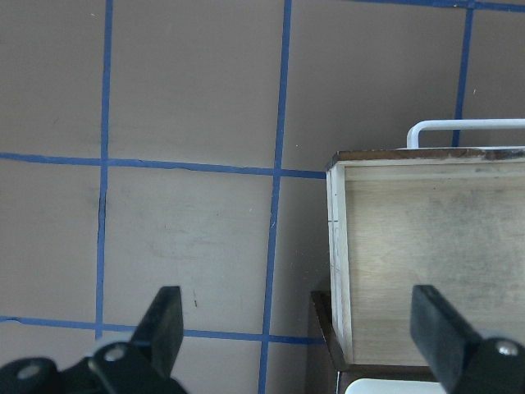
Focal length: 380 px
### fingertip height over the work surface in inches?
14.6 inches

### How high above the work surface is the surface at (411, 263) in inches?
4.6 inches

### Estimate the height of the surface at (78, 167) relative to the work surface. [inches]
0.0 inches

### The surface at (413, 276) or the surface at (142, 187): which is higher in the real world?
The surface at (413, 276)

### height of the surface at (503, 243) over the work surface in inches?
4.4 inches

